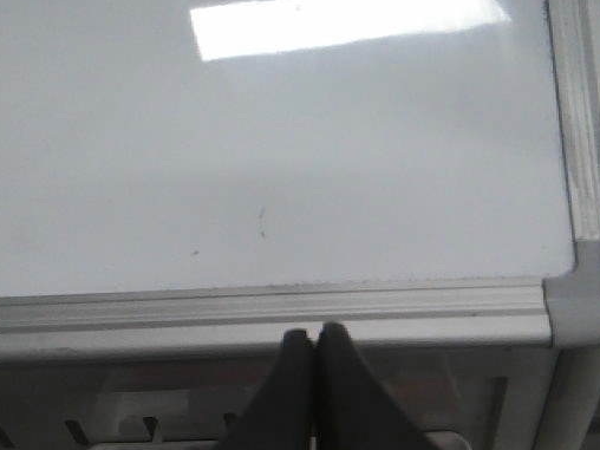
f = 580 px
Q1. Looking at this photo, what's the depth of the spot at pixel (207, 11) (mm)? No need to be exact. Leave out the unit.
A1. 187

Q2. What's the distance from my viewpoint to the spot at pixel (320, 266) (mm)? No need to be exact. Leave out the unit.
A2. 174

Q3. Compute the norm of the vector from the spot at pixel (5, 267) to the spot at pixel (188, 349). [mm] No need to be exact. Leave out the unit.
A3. 60

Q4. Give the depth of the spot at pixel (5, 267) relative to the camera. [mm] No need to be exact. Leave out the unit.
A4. 177

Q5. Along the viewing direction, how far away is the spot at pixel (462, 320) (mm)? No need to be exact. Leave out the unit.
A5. 168

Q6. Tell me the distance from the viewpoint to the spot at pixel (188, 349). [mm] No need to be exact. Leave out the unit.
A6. 175

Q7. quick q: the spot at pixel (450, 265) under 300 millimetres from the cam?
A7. Yes.

